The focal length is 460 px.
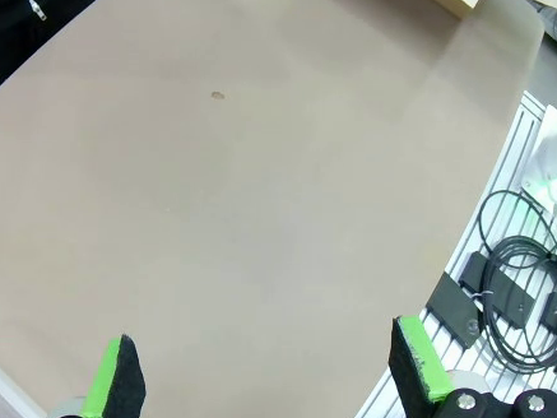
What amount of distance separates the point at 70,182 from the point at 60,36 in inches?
8.76

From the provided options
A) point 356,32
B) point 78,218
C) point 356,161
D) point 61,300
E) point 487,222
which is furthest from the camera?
point 487,222

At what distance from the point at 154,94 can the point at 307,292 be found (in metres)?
0.304

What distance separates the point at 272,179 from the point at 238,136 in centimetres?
6.6

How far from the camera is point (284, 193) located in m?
0.541

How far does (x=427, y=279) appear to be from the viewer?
1.777 ft

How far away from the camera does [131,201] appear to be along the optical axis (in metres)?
0.505

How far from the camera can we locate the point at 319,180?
555mm

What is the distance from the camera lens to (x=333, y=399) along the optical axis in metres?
0.480

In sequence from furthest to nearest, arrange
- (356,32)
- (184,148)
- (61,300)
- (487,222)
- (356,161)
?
(487,222) → (356,32) → (356,161) → (184,148) → (61,300)

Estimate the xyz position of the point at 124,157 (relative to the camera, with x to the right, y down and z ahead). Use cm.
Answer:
(-18.0, -6.1, 51.9)

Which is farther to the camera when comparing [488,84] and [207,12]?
[488,84]

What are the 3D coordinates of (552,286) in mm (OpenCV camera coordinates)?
(503, 139, 734)

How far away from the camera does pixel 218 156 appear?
0.540 meters

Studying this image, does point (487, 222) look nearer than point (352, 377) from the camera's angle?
No

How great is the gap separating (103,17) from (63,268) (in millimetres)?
352

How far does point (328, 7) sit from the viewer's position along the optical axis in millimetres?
644

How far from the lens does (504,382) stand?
66.7 cm

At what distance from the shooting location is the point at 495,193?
2.520 feet

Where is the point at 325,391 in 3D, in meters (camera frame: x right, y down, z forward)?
(0.054, 0.201, 0.481)

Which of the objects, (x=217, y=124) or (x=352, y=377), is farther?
(x=217, y=124)

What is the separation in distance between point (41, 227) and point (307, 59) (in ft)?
1.327

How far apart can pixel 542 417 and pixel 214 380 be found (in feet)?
1.383
